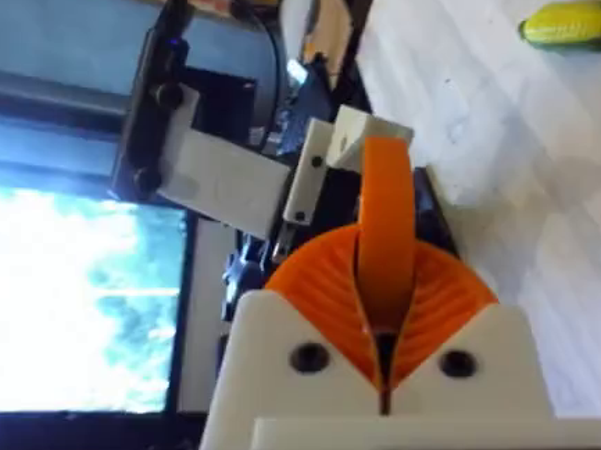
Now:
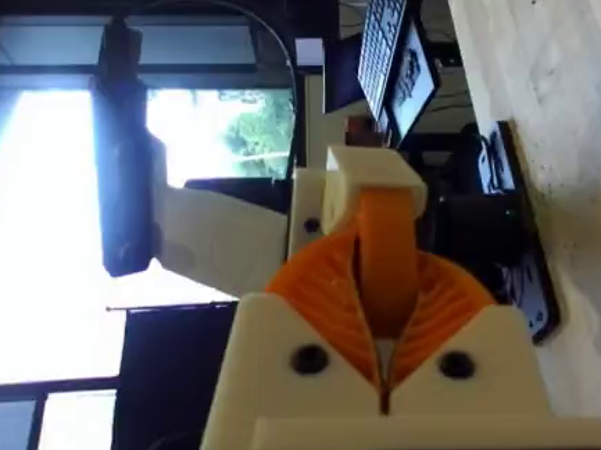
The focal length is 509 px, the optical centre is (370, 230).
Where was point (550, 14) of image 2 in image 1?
[461, 85]
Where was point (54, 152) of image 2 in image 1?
out of view
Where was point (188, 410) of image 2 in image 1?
out of view
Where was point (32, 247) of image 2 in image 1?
out of view
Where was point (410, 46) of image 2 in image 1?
hidden
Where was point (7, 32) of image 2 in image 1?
out of view
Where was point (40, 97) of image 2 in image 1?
out of view
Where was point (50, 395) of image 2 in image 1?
out of view
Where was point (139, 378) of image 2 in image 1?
out of view
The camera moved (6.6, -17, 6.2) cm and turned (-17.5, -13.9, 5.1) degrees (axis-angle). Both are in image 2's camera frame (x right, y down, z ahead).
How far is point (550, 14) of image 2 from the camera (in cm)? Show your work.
Match in image 1: (461, 85)
Lens distortion: small
With the camera's turn undone = (461, 85) rotated by (17.5, 13.9, -5.1) degrees = (600, -145)
Parallax in y = -145 − 14 = -159 px
Pixels from centre = -145 − 230 = -375 px
Depth = (focal length × move down − pixels from centre × move ahead) ÷ parallax = (509 × (-17) − (-375) × 6.2) ÷ (-159) = (-8653 − (-2325)) ÷ (-159) = -6328 ÷ (-159) = 39.8 cm
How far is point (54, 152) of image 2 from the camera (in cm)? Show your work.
Match in image 1: out of view, so can't triangulate
Depth by eye ≈ 275.5 cm
